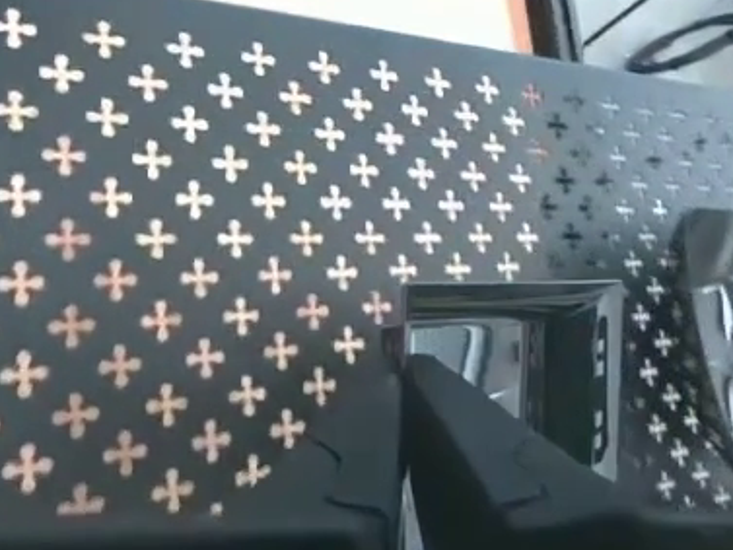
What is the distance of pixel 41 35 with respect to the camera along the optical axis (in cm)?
11.4

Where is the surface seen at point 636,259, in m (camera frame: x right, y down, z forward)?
(0.078, -0.004, 0.185)

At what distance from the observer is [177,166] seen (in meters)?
0.123

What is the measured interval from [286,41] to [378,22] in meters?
0.201

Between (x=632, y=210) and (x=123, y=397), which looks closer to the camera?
(x=123, y=397)

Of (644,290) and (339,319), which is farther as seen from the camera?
(644,290)

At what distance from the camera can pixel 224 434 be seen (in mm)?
120

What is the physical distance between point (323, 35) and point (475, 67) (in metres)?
0.044

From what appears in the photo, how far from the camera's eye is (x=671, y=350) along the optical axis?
187 millimetres

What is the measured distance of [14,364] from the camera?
0.105 metres

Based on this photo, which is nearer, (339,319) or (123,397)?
(123,397)

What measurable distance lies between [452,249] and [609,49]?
1816 mm

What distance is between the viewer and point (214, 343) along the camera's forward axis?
122 mm

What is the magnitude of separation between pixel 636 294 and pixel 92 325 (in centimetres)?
14.6

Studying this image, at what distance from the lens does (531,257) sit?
0.165 m

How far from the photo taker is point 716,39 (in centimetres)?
167.6

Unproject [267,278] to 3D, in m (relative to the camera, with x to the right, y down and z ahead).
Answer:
(-0.020, 0.001, 0.129)

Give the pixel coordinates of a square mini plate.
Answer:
[518,366]
